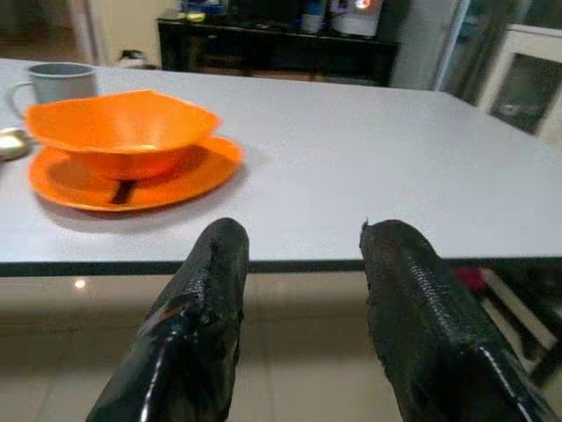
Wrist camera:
<question>Say which is nearer to the lens: point (282,148) or the orange plate at (132,180).</question>
<answer>orange plate at (132,180)</answer>
<question>please estimate depth for point (154,106)
[metres]</question>
<answer>0.461</answer>
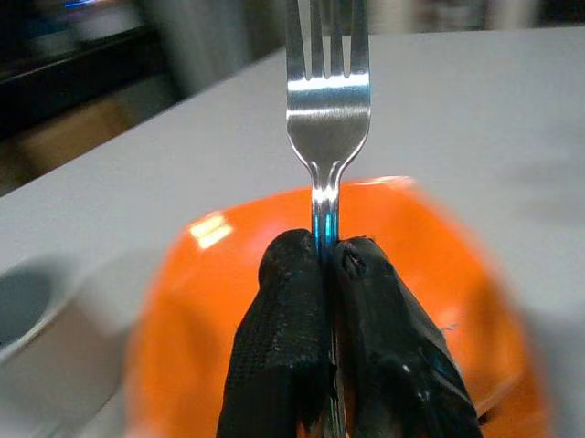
<question>Say which is nearer to the lens: point (568,207) or the silver fork at (327,110).</question>
<answer>silver fork at (327,110)</answer>
<question>please estimate depth for point (202,304)
[metres]</question>
<answer>0.232</answer>
